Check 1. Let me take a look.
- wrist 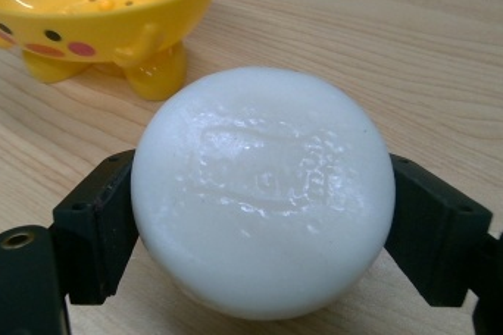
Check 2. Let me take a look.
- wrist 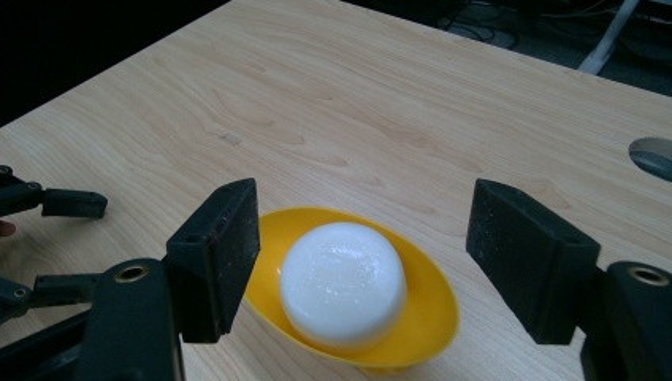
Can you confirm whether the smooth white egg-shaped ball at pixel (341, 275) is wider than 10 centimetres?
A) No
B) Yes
A) No

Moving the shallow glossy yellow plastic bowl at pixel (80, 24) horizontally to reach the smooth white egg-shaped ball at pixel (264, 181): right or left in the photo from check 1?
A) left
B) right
B) right

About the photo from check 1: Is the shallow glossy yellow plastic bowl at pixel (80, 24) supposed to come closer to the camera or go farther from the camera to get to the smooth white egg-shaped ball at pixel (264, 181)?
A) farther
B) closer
B) closer

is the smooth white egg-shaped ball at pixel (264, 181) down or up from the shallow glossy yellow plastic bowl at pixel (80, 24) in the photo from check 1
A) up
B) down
B) down

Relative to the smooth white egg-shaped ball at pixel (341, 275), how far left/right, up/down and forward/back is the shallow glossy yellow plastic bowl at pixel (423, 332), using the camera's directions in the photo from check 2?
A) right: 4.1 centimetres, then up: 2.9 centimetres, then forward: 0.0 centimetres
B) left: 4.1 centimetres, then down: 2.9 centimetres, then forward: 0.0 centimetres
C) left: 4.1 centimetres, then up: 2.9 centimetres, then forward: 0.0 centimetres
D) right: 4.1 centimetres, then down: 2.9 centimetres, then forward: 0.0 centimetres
D) right: 4.1 centimetres, then down: 2.9 centimetres, then forward: 0.0 centimetres

